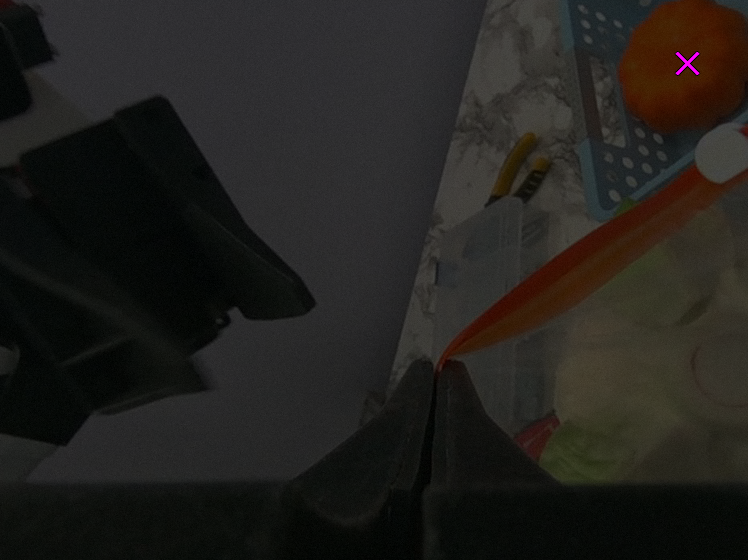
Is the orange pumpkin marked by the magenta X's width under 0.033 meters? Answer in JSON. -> {"result": false}
